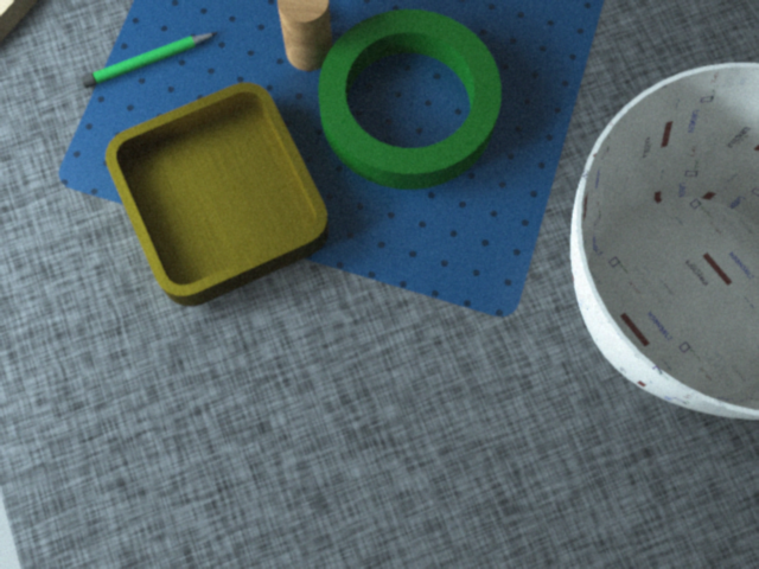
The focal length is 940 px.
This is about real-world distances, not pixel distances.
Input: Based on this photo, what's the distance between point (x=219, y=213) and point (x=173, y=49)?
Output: 0.11 m
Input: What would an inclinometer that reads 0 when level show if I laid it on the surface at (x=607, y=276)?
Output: 0°
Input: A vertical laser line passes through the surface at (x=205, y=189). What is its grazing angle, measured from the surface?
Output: 90°
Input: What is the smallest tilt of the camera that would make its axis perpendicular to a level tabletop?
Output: 17°
